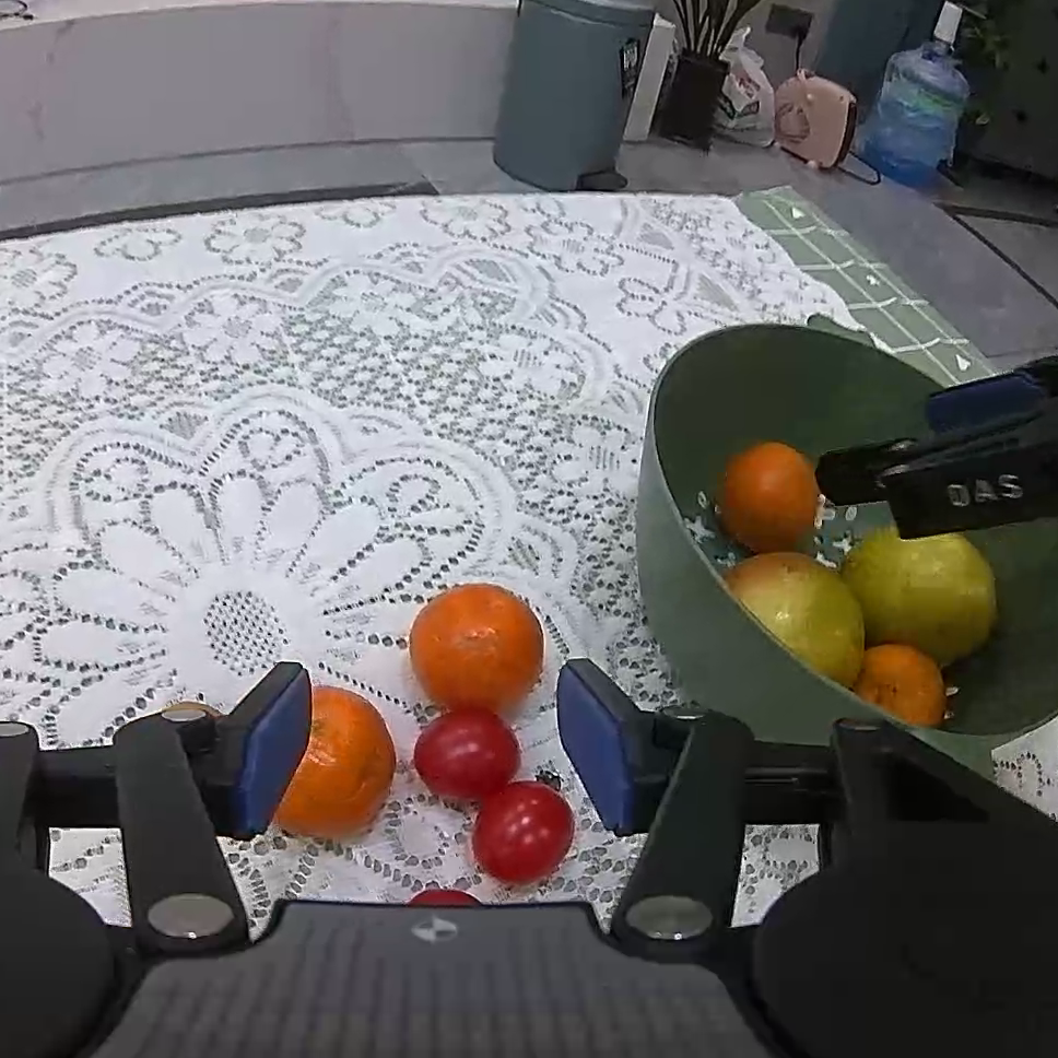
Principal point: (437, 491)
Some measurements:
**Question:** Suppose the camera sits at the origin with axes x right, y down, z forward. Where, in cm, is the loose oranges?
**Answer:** (1.3, 5.0, 24.9)

